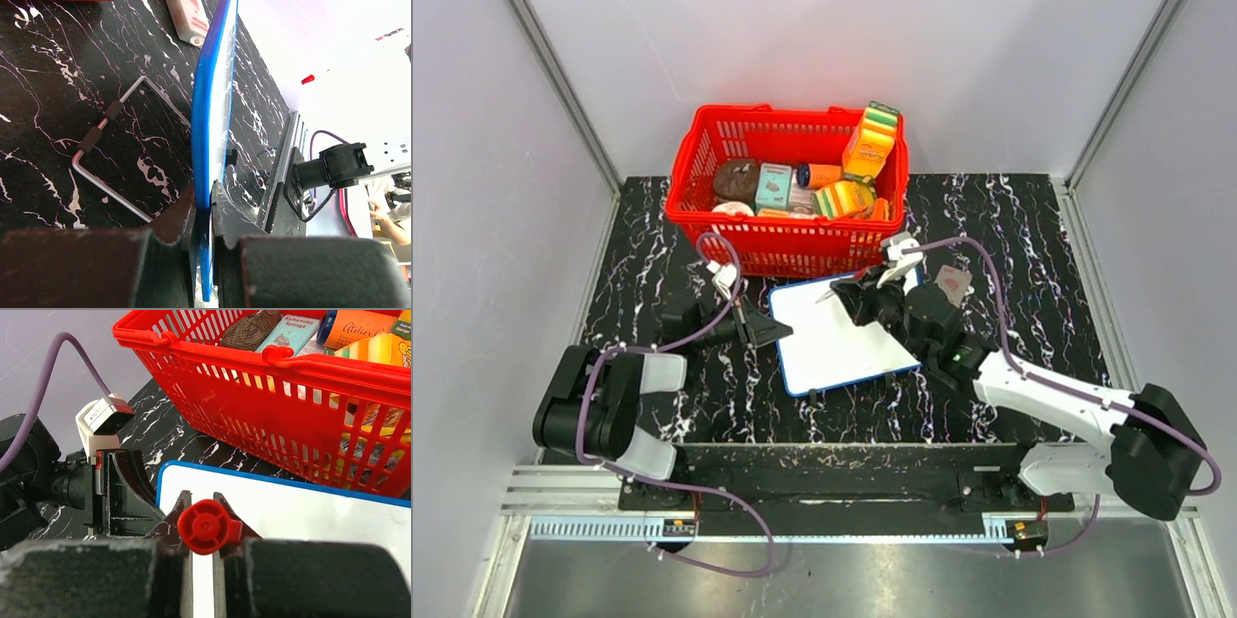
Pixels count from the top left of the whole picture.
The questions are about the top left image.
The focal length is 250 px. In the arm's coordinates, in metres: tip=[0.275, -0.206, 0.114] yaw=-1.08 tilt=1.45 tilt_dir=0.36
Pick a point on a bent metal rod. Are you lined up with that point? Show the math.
Bent metal rod: pixel (97, 179)
Spot straight below the gripper: (108, 220)
Gap right in the image: about -0.019 m
Gap up in the image: about 0.030 m
Image right, in the arm's axes = (cos(yaw), sin(yaw)) = (cos(-1.08), sin(-1.08)) = (0.471, -0.882)
Image up, in the arm's axes = (-sin(yaw), cos(yaw)) = (0.882, 0.471)
Move = gap right * image right + gap up * image up = -0.019 * (0.471, -0.882) + 0.030 * (0.882, 0.471) = (0.018, 0.031) m
Target = tip + move = (0.275, -0.206) + (0.018, 0.031) = (0.293, -0.175) m
Distance to move = sqrt(0.018^2 + 0.031^2) = 0.036 m
Lined up (within 0.02 m)? 0.036 >= 0.02, so no
